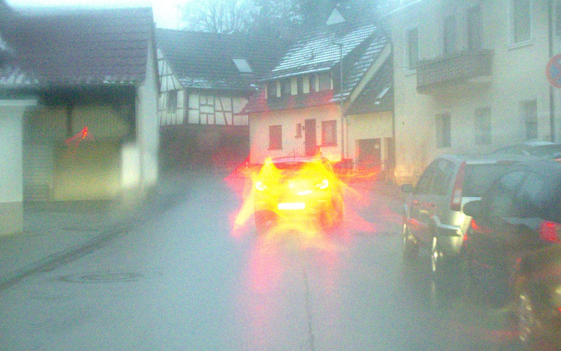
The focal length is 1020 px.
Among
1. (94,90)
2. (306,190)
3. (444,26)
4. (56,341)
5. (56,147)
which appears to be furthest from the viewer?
(444,26)

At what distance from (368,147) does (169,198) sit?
69.2 ft

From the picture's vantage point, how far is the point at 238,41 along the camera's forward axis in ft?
221

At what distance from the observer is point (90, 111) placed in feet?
101

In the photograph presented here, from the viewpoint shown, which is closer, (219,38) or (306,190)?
(306,190)

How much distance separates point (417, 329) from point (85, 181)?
970 inches

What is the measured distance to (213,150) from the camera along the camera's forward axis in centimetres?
6244

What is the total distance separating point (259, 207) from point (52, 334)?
1136cm

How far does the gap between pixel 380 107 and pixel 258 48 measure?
18.3 m

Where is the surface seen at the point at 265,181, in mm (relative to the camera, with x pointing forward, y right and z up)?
(19884, -283, -122)

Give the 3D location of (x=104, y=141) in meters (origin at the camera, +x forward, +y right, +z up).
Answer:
(30.82, -5.31, 1.02)

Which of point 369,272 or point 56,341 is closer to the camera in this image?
point 56,341

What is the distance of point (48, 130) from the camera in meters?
30.7

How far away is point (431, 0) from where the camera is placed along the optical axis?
3717 cm

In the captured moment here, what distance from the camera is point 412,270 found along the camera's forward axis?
516 inches

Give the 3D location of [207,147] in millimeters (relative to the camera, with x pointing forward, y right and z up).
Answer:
(62284, -4477, 1683)

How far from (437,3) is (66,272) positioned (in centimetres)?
2575

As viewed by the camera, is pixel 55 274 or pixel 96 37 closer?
pixel 55 274

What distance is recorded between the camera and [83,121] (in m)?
30.8

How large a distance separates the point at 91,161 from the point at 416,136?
44.1 feet

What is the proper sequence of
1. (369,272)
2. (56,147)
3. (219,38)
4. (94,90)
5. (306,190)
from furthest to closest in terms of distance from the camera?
(219,38) → (56,147) → (94,90) → (306,190) → (369,272)

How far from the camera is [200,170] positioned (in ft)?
203

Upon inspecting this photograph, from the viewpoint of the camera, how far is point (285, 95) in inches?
2356
